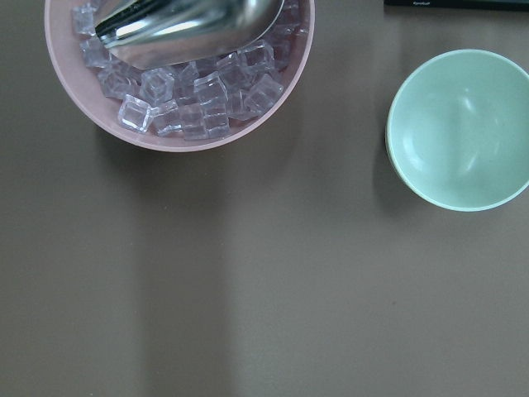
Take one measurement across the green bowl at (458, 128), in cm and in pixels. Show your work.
Real span ≈ 13.3 cm
Edges: (457, 50), (457, 210)
Span in the image = 210 - 50 = 160 px
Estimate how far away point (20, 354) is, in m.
0.381
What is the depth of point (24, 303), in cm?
38.0
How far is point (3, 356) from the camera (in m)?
0.381
